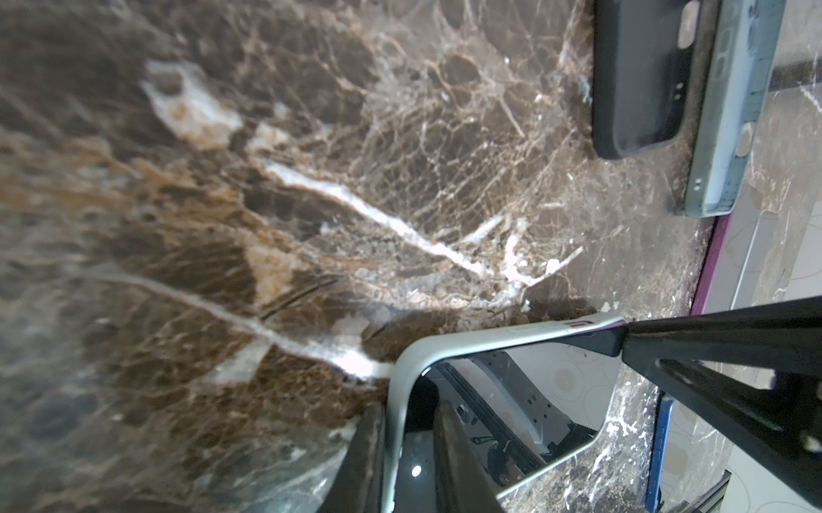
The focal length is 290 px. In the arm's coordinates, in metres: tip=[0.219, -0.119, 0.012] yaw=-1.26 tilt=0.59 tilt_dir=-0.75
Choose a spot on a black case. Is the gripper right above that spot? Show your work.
Black case: pixel (640, 63)
Where the gripper would land: (404, 422)
Gap right in the image ≈ 0.130 m
Gap up in the image ≈ 0.126 m
Image right, in the arm's axes = (cos(yaw), sin(yaw)) = (cos(-1.26), sin(-1.26)) = (0.306, -0.952)
Image up, in the arm's axes = (-sin(yaw), cos(yaw)) = (0.952, 0.306)
Move = gap right * image right + gap up * image up = 0.130 * (0.306, -0.952) + 0.126 * (0.952, 0.306) = (0.160, -0.085) m
Goal = tip + move = (0.219, -0.119) + (0.160, -0.085) = (0.379, -0.204) m
Length of the move = sqrt(0.160^2 + (-0.085)^2) = 0.181 m
Lined up (within 0.02 m)? 0.181 >= 0.02, so no
